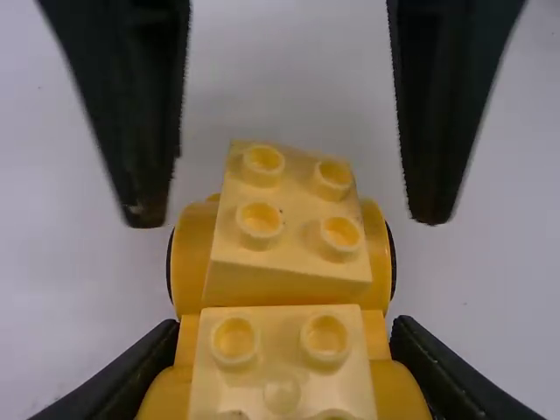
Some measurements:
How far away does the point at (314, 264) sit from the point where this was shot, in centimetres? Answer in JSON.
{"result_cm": 6.9}
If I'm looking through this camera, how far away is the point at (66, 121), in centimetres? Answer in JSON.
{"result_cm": 16.5}
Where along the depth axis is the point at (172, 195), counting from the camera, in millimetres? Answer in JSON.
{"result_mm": 138}
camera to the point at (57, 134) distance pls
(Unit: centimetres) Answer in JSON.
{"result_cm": 15.9}
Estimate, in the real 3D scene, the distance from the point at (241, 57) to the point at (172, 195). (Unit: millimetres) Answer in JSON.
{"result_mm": 107}
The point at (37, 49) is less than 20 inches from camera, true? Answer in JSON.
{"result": true}
